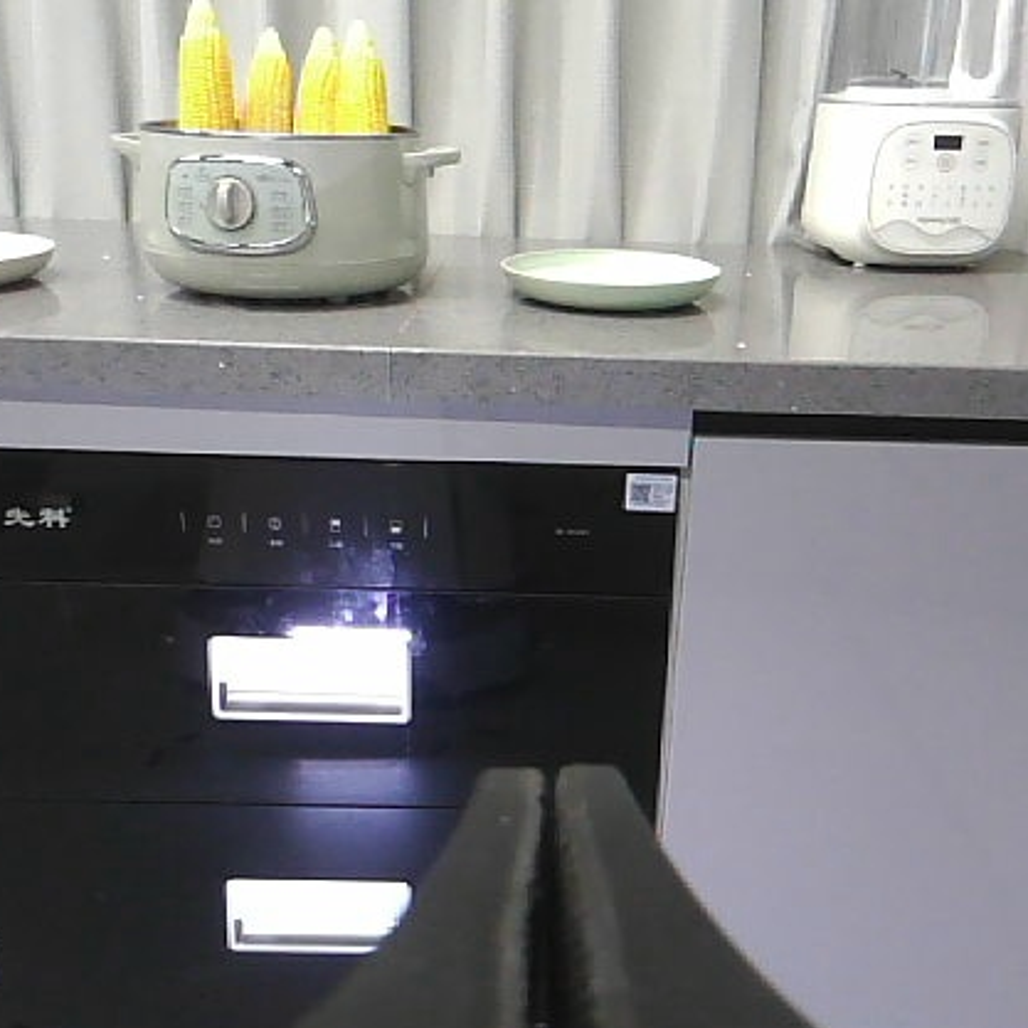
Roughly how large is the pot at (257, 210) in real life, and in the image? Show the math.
True size ≈ 24.4 cm
Edges: (132, 207), (425, 216)
Size in pixels = sqrt((425 - 132)^2 + (216 - 207)^2) = 293 px
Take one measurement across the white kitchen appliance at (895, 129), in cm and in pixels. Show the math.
True size ≈ 21.3 cm
Edges: (814, 125), (1016, 136)
Size in pixels = sqrt((1016 - 814)^2 + (136 - 125)^2) = 202 px
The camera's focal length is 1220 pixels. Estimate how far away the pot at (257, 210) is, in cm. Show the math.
Depth = focal length * true size / size in pixels = 1220 * 24.4 / 293 = 101.6 cm
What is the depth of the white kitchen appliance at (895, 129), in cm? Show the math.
Depth = focal length * true size / size in pixels = 1220 * 21.3 / 202 = 128.6 cm
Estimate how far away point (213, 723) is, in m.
1.04
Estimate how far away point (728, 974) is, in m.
0.08
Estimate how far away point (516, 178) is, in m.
1.48
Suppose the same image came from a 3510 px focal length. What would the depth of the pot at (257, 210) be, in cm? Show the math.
Depth = focal length * true size / size in pixels = 3510 * 24.4 / 293 = 292.3 cm
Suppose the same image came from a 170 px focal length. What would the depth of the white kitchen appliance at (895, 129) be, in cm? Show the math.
Depth = focal length * true size / size in pixels = 170 * 21.3 / 202 = 17.9 cm
